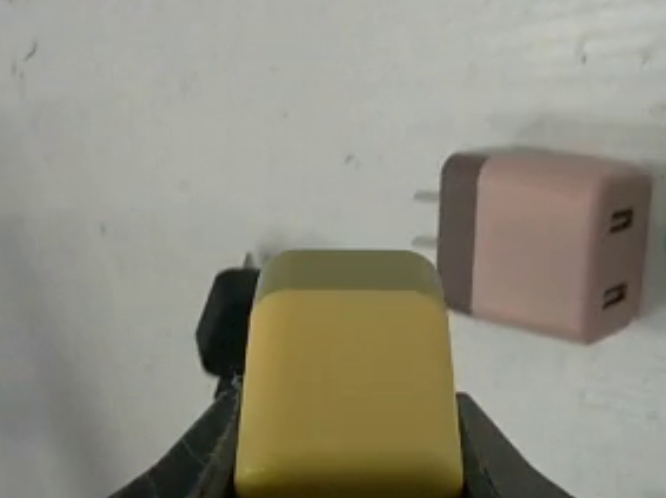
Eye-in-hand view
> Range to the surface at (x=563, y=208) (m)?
0.206 m.
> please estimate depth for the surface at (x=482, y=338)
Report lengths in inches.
10.3 in.
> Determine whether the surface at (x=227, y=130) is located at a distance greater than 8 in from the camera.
Yes.
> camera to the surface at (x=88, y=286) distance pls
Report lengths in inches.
16.7 in.
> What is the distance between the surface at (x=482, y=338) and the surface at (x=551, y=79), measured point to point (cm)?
7.5 cm.
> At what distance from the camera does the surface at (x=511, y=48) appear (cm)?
24.0 cm.
